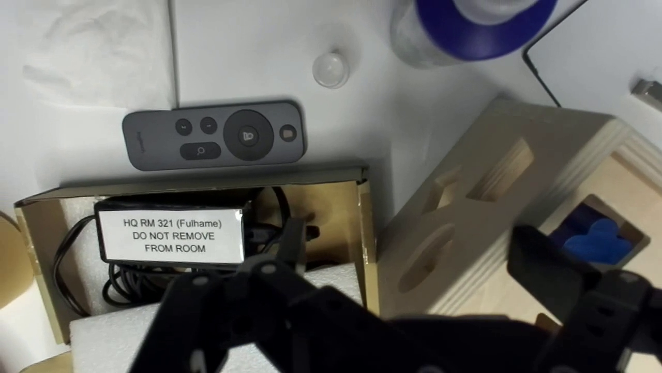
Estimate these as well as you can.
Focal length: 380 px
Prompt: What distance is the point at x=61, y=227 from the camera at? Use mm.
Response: 297

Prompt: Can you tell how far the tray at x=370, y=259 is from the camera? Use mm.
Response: 268

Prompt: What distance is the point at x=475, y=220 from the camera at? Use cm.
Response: 18.6

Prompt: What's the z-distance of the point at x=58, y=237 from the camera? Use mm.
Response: 293

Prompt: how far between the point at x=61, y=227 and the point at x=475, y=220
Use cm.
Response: 30.4

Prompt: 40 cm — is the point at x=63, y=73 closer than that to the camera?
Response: Yes

